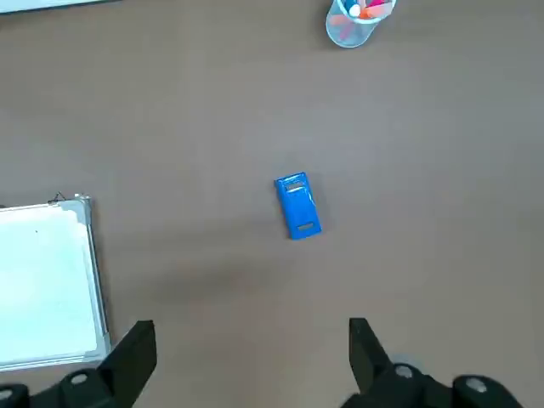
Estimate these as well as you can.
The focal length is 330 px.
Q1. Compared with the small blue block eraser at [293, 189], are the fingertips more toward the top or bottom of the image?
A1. bottom

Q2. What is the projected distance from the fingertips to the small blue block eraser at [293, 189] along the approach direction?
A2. 16.1 inches

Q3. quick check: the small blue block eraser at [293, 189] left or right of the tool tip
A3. right

